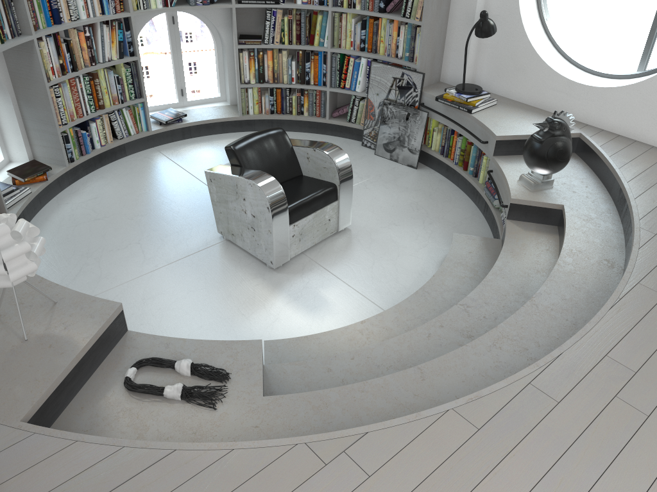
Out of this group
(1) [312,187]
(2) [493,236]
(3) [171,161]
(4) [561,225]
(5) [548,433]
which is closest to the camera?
(5) [548,433]

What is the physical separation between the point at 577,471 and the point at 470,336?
108 cm

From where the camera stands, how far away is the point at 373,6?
5.17 metres

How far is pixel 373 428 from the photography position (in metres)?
2.11

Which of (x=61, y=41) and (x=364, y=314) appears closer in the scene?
(x=364, y=314)

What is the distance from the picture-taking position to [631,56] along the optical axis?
20716 millimetres

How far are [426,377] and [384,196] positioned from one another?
256cm

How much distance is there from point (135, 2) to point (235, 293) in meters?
2.89

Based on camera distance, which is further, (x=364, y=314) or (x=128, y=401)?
(x=364, y=314)

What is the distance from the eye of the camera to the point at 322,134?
600cm

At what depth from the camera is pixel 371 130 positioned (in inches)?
222

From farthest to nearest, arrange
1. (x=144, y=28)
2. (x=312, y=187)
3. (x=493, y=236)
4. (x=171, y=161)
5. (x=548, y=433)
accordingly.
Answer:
(x=144, y=28) → (x=171, y=161) → (x=493, y=236) → (x=312, y=187) → (x=548, y=433)

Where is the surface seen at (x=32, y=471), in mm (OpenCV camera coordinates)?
(-1007, 827, 1934)

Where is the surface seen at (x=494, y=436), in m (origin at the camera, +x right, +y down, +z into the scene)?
(0.61, 0.77, 2.10)

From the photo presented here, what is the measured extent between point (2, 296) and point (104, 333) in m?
0.46

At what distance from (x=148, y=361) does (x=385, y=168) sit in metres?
3.35

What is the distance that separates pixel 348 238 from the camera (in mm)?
4384

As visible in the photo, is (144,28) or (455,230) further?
(144,28)

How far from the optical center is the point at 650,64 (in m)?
34.7

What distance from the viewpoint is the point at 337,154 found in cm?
417

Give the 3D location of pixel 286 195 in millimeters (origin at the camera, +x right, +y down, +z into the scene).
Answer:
(-302, -244, 4091)

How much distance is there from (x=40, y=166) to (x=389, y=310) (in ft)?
10.5

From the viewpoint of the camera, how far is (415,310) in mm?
3448
